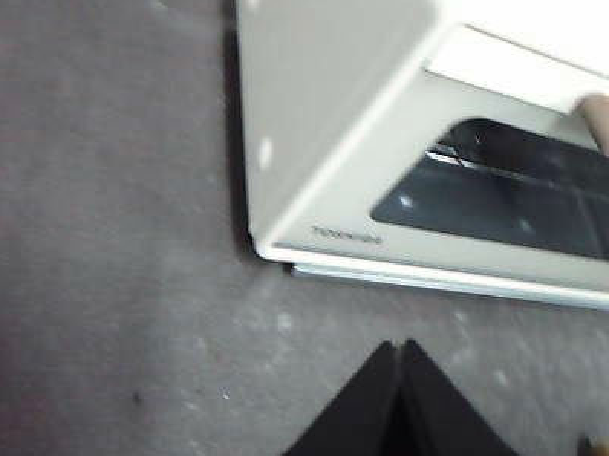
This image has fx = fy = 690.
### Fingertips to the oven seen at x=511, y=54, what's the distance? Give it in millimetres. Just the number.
161

